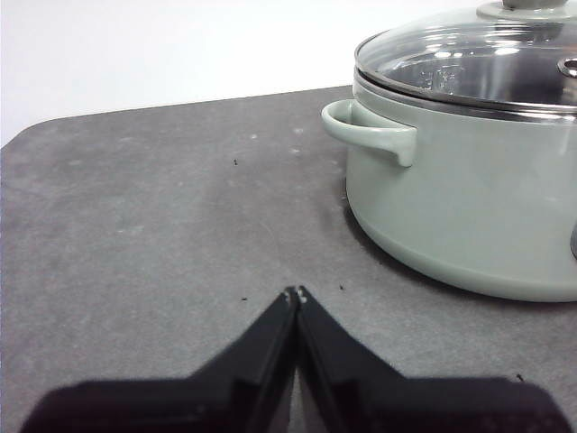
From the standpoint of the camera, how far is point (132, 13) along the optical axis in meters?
0.658

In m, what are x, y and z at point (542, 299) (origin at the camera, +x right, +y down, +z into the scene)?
(0.153, 0.051, 0.254)

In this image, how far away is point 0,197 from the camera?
470 millimetres

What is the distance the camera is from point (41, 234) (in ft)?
1.296

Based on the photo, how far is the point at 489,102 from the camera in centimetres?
21.0

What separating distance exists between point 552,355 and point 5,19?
2.666 ft

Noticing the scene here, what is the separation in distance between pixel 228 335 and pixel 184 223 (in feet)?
0.512

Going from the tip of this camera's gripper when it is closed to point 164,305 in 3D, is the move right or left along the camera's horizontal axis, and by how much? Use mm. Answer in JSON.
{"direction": "left", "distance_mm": 96}

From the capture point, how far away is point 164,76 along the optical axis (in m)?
0.715

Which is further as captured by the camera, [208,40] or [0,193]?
[208,40]

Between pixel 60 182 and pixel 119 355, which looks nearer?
pixel 119 355

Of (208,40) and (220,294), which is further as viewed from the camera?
(208,40)

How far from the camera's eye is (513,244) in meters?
0.234

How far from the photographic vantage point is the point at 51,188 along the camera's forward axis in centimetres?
48.2

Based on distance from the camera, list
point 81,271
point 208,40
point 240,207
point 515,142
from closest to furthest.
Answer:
1. point 515,142
2. point 81,271
3. point 240,207
4. point 208,40

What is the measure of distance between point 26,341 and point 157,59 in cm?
54.8

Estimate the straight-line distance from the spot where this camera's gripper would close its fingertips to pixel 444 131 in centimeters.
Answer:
14.5

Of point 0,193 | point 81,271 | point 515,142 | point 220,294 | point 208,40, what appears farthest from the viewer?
point 208,40

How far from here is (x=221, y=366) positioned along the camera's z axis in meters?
0.083

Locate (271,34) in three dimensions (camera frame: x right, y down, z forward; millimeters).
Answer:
(-40, -316, 711)

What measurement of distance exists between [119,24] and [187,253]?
1.633 feet

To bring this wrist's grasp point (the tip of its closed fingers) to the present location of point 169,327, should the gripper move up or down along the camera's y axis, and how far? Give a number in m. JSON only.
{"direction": "down", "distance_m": 0.049}

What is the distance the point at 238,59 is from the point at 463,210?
0.590 m

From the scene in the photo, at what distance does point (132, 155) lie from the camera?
55.0cm

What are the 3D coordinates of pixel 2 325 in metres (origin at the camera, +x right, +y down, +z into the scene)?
(-0.211, 0.078, 0.296)

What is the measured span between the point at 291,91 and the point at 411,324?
22.96 inches

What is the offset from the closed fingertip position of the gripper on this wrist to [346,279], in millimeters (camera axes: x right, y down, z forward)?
(39, 21, 179)
